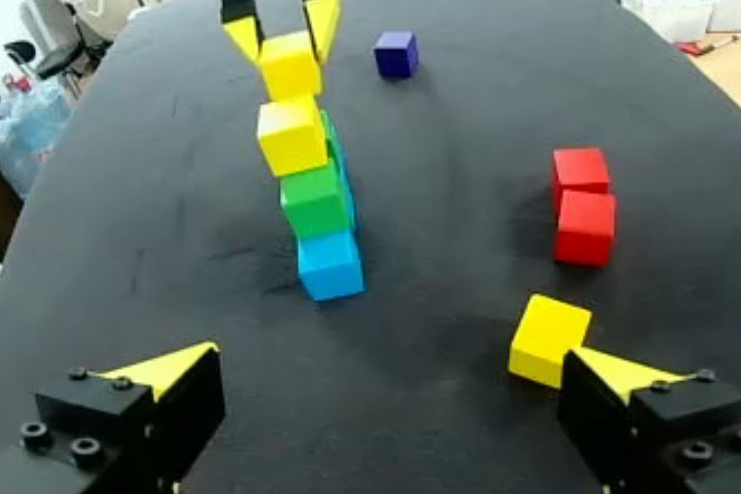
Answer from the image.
After turning the picture upside down, would the purple cube located at (399,58) end up nearer the bottom edge than the green cube located at (310,194)?
=> Yes
From the camera's view, the space between the green cube located at (310,194) and the small red cube located at (586,214) lies on which side of the green cube located at (310,194), right or left?
=> Right
If I nudge the purple cube located at (399,58) closer to the small red cube located at (586,214), which way does it travel in the photo, right or left?
=> Right
If an editor dragged the two together until they overlapped, respecting occlusion by depth, which of the purple cube located at (399,58) or the yellow cube located at (290,125) would stay fully visible?
=> The yellow cube
Suppose a lens blur is added that grows stronger with distance from the camera. Which of the small red cube located at (586,214) or the purple cube located at (399,58) would be less blurred?
=> The small red cube
Which side of the photo, top or bottom, should a crop start from so that the purple cube located at (399,58) disappears before the small red cube located at (586,214)?
=> Top
